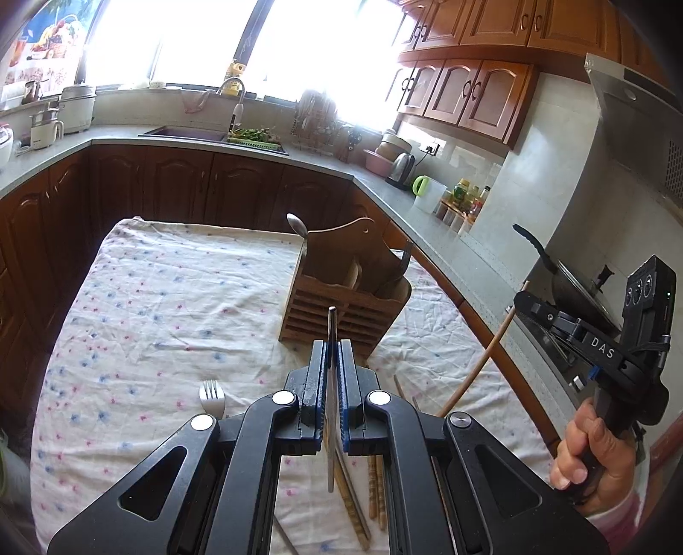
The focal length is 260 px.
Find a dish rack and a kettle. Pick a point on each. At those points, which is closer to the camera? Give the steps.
Dish rack: at (347, 263), depth ≈ 36.0 cm
Kettle: at (401, 166), depth ≈ 139.4 cm
Depths: 36.0 < 139.4
Closer to the camera: dish rack
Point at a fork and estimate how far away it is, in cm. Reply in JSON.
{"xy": [212, 395], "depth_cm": 24.9}
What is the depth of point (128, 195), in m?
1.00
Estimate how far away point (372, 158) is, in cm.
159.8
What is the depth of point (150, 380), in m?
0.24
